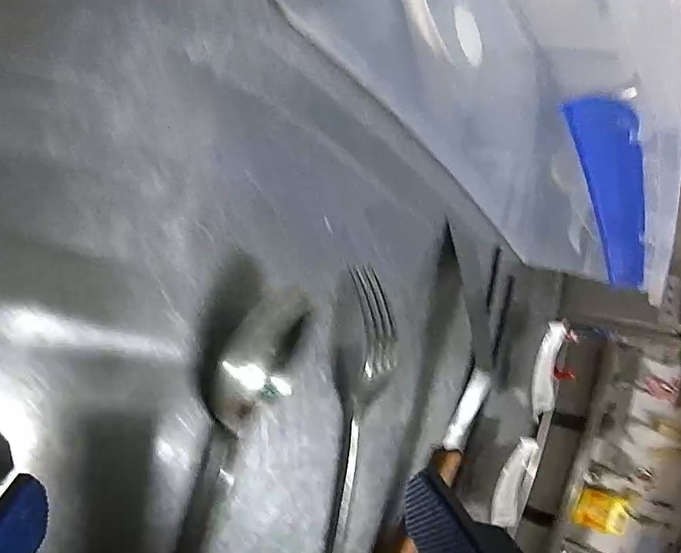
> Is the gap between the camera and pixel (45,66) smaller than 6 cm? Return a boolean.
False
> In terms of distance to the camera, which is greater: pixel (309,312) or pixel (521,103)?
pixel (521,103)
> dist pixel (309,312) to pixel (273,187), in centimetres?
5.1
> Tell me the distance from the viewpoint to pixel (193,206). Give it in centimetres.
14.6
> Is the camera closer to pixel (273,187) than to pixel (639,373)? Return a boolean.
True
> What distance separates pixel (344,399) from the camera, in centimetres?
21.6
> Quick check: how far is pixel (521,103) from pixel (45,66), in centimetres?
42.3
